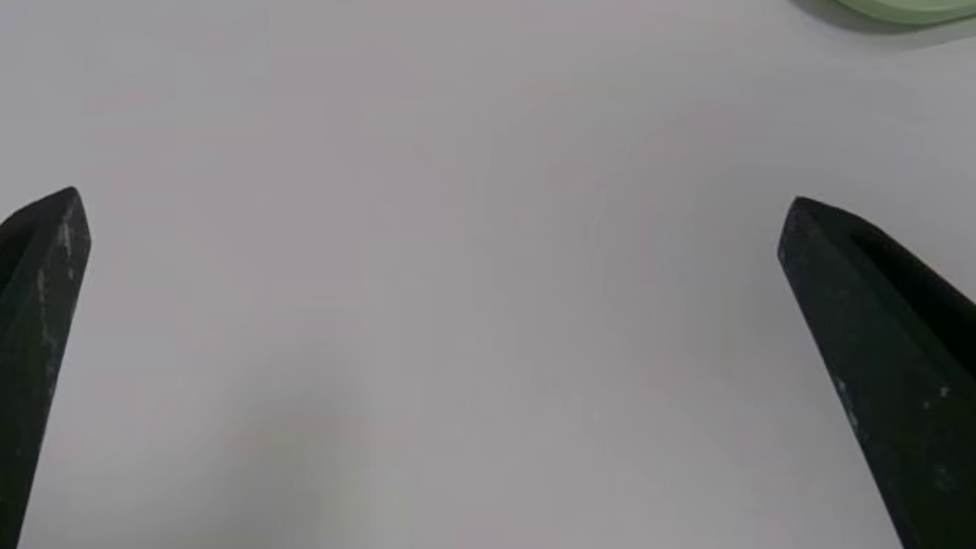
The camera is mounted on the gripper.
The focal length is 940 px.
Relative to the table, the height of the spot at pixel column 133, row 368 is 0.0 cm.
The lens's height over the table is 26.6 cm.
